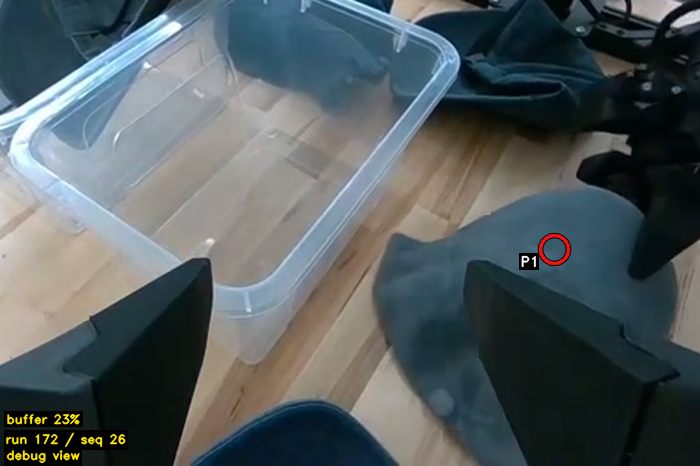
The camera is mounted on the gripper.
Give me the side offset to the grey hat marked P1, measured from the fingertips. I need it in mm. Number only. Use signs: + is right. 173
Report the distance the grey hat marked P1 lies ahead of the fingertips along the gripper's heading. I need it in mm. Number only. 223
